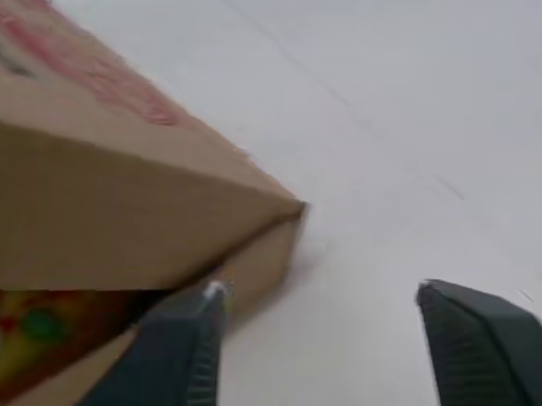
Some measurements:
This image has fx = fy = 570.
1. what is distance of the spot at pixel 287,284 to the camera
8.9 in.
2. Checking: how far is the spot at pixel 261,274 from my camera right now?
8.2 in.
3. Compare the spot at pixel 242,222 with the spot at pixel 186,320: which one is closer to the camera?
The spot at pixel 186,320.
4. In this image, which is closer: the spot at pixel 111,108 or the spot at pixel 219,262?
The spot at pixel 111,108.
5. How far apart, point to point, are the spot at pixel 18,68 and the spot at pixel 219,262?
3.3 in.
